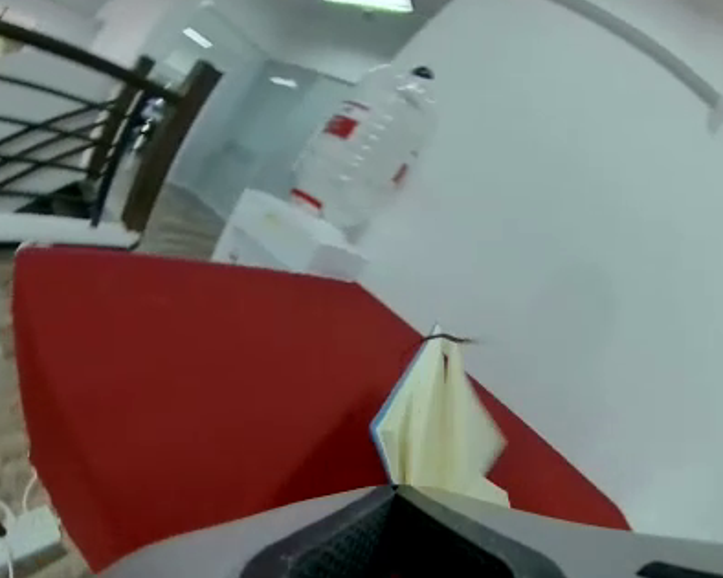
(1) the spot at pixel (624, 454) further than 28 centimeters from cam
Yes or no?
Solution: yes
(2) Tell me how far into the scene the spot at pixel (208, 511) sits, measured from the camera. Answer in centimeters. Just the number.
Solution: 11.1
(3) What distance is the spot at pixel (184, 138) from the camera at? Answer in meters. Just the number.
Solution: 1.619
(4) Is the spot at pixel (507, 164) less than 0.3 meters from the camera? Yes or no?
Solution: no
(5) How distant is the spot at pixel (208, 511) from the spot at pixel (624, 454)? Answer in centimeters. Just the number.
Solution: 105.9
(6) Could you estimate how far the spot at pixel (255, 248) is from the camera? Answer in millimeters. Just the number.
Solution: 701
